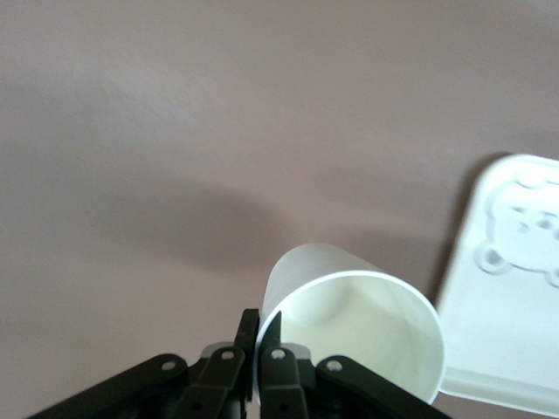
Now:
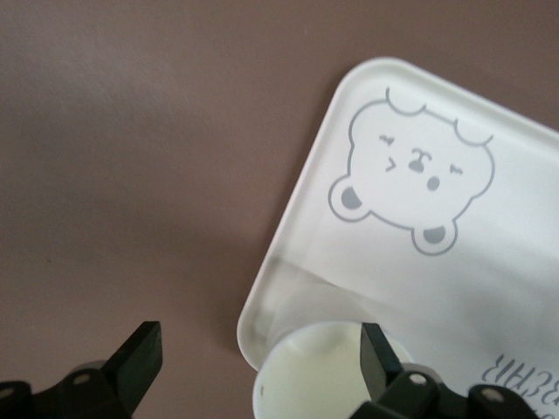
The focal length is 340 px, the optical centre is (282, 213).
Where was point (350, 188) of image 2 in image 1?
[492, 249]
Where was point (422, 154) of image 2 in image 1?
[547, 214]
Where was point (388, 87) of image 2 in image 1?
[517, 172]
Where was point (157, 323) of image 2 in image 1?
on the gripper
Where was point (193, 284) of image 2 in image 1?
hidden
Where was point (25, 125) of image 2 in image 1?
[244, 245]
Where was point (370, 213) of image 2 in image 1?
[510, 265]
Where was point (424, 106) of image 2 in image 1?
[548, 180]
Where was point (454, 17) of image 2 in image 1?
out of view
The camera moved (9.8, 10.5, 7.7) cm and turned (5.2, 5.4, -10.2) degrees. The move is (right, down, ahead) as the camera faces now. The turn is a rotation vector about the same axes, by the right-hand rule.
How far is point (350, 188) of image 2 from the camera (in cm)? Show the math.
In image 1: (492, 249)
Lens distortion: small
Corrected for the turn = (492, 249) rotated by (-5.2, -5.4, 10.2) degrees = (442, 311)
Parallax in y = 311 - 188 = 123 px
Pixels from centre = 311 - 213 = 98 px
Depth = (focal length * move down - pixels from centre * move ahead) / parallax = (340 * 10.5 - 98 * 7.7) / 123 = (3570 - 754.6) / 123 = 2815.4 / 123 = 22.9 cm
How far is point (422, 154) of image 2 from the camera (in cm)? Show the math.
In image 1: (547, 214)
Lens distortion: small
Corrected for the turn = (547, 214) rotated by (-5.2, -5.4, 10.2) degrees = (495, 285)
Parallax in y = 285 - 154 = 131 px
Pixels from centre = 285 - 213 = 72 px
Depth = (focal length * move down - pixels from centre * move ahead) / parallax = (340 * 10.5 - 72 * 7.7) / 131 = (3570 - 554.4) / 131 = 3015.6 / 131 = 23.0 cm
